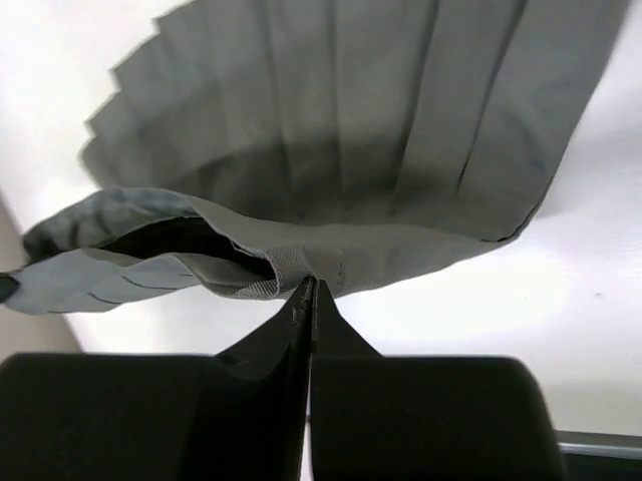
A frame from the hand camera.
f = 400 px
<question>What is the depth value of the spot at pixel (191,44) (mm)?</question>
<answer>344 mm</answer>
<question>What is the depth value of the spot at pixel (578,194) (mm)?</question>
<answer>258 mm</answer>
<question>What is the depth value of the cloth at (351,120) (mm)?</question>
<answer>302 mm</answer>
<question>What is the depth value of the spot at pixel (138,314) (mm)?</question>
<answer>575 mm</answer>
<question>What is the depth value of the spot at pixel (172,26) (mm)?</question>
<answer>344 mm</answer>
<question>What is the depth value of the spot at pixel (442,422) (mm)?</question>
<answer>31 mm</answer>
